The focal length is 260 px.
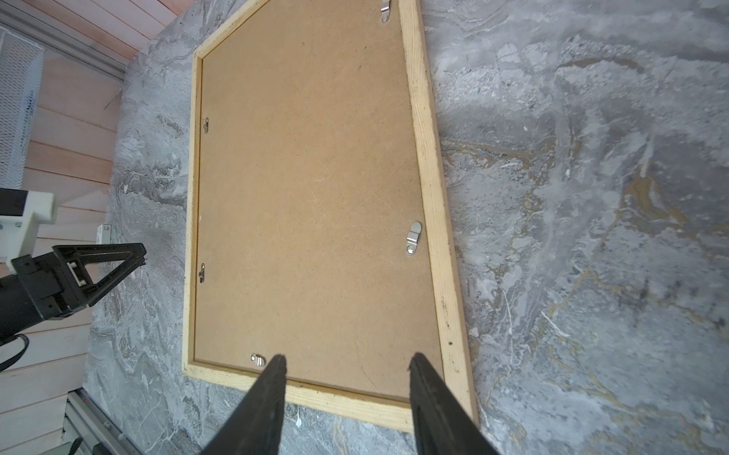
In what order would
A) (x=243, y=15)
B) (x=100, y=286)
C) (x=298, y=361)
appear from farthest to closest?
(x=243, y=15) → (x=100, y=286) → (x=298, y=361)

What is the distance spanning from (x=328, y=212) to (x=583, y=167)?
18.4 centimetres

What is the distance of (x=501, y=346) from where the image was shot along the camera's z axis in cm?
16.5

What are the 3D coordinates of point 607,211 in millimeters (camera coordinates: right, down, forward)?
(149, -6, 145)

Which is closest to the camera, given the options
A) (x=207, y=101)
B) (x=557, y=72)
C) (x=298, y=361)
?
(x=557, y=72)

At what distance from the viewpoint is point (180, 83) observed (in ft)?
1.476

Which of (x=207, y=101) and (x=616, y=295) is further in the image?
(x=207, y=101)

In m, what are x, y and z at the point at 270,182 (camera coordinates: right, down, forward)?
(-0.085, -0.043, 0.284)

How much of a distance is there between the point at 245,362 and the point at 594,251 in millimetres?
310

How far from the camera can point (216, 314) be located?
1.025 ft

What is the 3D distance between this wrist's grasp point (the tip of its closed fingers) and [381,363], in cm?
12.1

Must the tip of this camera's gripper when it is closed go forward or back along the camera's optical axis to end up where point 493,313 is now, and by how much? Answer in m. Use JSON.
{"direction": "forward", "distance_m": 0.075}

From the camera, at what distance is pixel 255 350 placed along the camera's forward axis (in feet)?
0.886

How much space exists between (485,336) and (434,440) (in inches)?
4.83

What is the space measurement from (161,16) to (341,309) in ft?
2.085

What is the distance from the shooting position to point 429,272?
18.6cm

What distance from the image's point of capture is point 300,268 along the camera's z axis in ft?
0.820

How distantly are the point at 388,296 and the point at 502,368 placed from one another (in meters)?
0.084

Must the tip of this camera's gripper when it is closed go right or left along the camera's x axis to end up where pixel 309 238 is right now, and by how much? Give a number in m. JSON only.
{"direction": "left", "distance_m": 0.036}

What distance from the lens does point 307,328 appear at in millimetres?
238

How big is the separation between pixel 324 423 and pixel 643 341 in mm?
227

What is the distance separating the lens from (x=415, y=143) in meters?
0.197

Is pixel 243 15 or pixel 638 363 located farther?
pixel 243 15

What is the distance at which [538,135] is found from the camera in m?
0.166

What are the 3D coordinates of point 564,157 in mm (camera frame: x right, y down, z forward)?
(136, -38, 158)

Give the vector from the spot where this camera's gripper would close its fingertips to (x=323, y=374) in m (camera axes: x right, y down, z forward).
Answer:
(-0.020, 0.074, 0.129)

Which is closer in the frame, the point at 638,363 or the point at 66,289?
the point at 638,363
